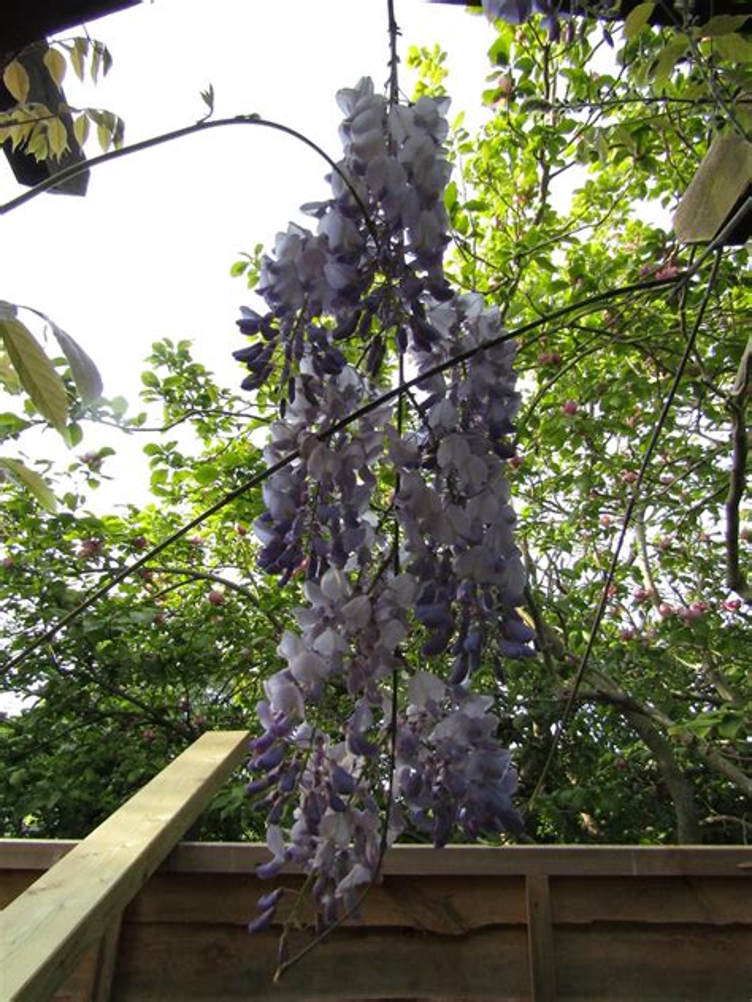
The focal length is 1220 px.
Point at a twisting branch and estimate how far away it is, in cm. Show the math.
Pixel: (624, 523)
Edges: (529, 809), (719, 252)
Size in the image = sqrt((719 - 529)^2 + (809 - 252)^2) = 589 px
True size: about 42.5 cm
Depth = focal length * true size / size in the image = 1220 * 42.5 / 589 = 88.0 cm
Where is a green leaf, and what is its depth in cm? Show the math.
Pixel: (78, 365)
Edges: (48, 317), (97, 398)
Size in the image = sqrt((97 - 48)^2 + (398 - 317)^2) = 95 px
True size: about 5.3 cm
Depth = focal length * true size / size in the image = 1220 * 5.3 / 95 = 68.1 cm
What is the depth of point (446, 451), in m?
0.787
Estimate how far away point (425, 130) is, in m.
0.797
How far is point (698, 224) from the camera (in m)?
1.035
